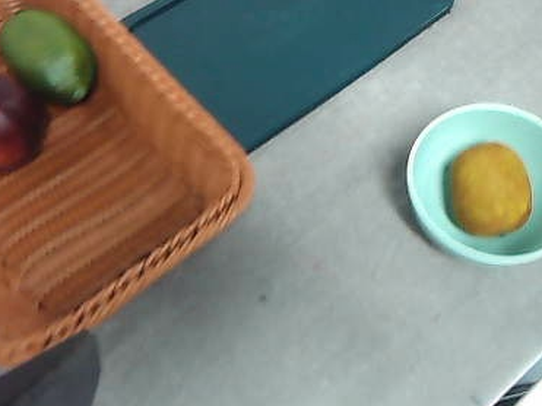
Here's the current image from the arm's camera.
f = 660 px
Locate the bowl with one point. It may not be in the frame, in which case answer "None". x=420, y=178
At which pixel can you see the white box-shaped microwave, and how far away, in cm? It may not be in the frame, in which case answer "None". None
